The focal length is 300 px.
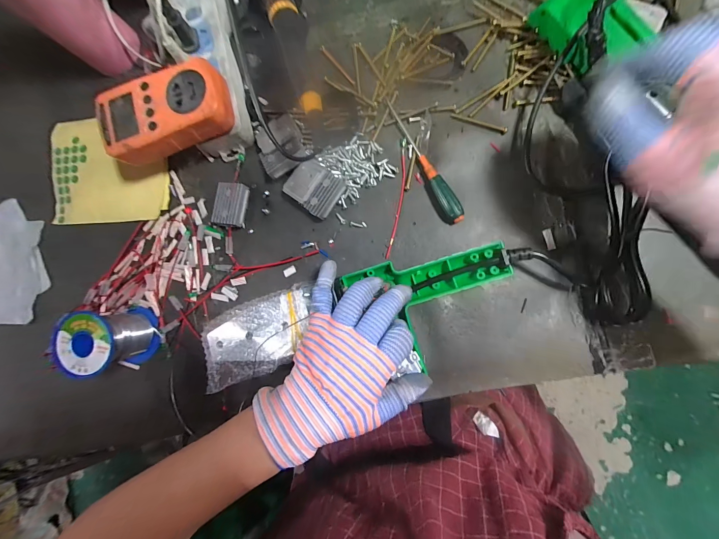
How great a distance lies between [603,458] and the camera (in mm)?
966

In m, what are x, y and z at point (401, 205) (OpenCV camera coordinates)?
(0.044, -0.067, 0.317)

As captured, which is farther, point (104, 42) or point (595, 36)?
point (104, 42)

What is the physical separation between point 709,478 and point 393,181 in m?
1.362

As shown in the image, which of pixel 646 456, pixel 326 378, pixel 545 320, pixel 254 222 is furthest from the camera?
pixel 646 456

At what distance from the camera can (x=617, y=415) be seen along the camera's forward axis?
0.964m

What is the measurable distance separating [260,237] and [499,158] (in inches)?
10.37

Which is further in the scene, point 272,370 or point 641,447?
point 641,447

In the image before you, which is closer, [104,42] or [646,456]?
[104,42]

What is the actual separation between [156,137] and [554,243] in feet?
1.300

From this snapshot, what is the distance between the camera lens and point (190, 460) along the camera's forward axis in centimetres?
24.5

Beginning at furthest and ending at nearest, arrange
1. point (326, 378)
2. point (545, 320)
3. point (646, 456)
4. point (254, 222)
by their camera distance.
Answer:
point (646, 456), point (254, 222), point (545, 320), point (326, 378)

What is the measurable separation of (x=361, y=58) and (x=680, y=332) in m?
0.411

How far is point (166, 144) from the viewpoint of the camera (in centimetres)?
30.2

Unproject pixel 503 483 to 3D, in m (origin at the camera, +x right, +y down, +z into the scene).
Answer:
(0.113, 0.167, 0.238)

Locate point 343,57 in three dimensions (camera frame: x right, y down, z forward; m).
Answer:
(-0.018, -0.232, 0.333)

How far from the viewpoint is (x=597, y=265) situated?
283mm

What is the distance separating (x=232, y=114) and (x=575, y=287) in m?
0.372

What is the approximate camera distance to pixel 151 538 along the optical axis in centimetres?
23.2

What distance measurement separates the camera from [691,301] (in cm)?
27.8

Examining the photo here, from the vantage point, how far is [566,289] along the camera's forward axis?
290 millimetres

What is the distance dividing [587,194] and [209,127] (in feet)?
1.215

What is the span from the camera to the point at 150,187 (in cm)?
36.0
